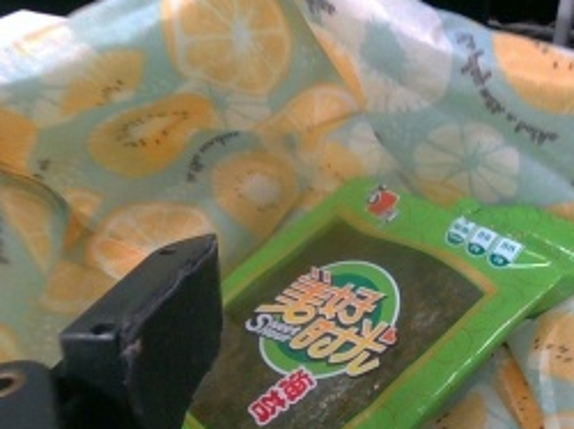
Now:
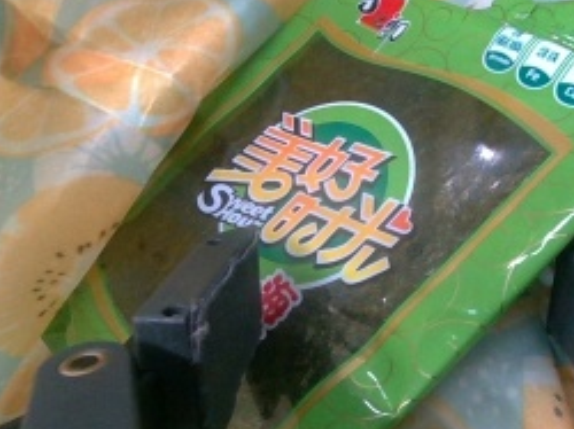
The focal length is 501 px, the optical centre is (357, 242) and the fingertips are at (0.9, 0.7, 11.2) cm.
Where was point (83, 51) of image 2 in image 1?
[113, 242]
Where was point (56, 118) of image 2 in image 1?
[94, 287]
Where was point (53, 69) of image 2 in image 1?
[94, 255]
